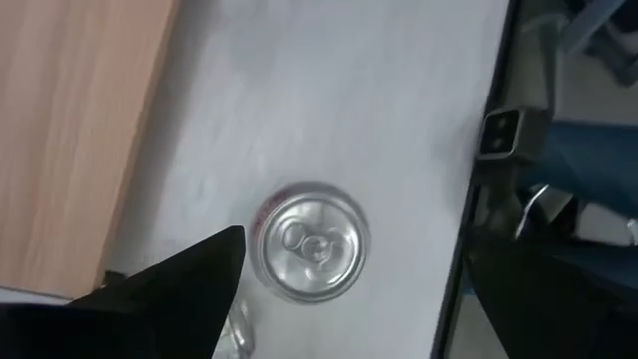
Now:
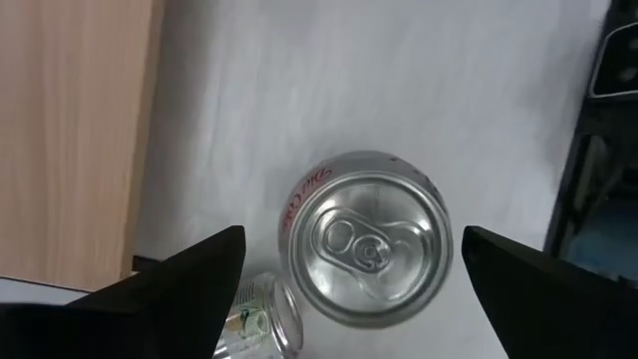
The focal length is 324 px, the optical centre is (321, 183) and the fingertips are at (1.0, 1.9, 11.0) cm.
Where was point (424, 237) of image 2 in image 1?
[350, 241]
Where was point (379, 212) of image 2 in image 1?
[322, 221]
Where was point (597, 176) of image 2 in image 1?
[485, 214]
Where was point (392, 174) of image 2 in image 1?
[331, 195]
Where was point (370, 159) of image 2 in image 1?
[319, 185]
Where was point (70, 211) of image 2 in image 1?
[56, 223]
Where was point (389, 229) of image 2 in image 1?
[327, 234]
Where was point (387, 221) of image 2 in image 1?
[326, 228]
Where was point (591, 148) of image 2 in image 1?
[481, 193]
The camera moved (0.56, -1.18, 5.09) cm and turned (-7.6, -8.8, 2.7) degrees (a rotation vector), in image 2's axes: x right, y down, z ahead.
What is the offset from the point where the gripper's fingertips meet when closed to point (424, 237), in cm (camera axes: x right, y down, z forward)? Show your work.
In image 1: (350, 241)
Lens distortion: small
Without the rotation = (350, 241) rotated by (7.6, 8.8, -2.7) degrees = (402, 196)
Shift in y = 196 - 237 = -41 px
Pixels from centre = 196 - 183 = 13 px
Depth = (focal length * move down - pixels from centre * move ahead) / shift = (324 * (-1.18) - 13 * 5.09) / (-41) = (-382.32 - 66.17) / (-41) = -448.49 / (-41) = 10.9 cm
Right of the camera = (x - centre x) * depth / focal length = (424 - 321) * 10.9 / 324 = 3.5 cm
Down from the camera = (y - centre y) * depth / focal length = (237 - 183) * 10.9 / 324 = 1.8 cm
Offset = (right, down, depth) - fingertips = (3.5, 1.8, 10.9) - (1.0, 1.9, 11.0) = (2.5, -0.1, -0.1) cm
Would closing now pinch that exact spot? maybe
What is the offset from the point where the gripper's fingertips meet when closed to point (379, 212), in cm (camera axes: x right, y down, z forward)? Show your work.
In image 1: (322, 221)
Lens distortion: small
Without the rotation = (322, 221) rotated by (7.6, 8.8, -2.7) degrees = (373, 177)
Shift in y = 177 - 212 = -35 px
Pixels from centre = 177 - 183 = -6 px
Depth = (focal length * move down - pixels from centre * move ahead) / shift = (324 * (-1.18) - (-6) * 5.09) / (-35) = (-382.32 - (-30.54)) / (-35) = -351.78 / (-35) = 10.1 cm
Right of the camera = (x - centre x) * depth / focal length = (379 - 321) * 10.1 / 324 = 1.8 cm
Down from the camera = (y - centre y) * depth / focal length = (212 - 183) * 10.1 / 324 = 0.9 cm
Offset = (right, down, depth) - fingertips = (1.8, 0.9, 10.1) - (1.0, 1.9, 11.0) = (0.8, -1.0, -0.9) cm
Would closing now pinch that exact spot? maybe
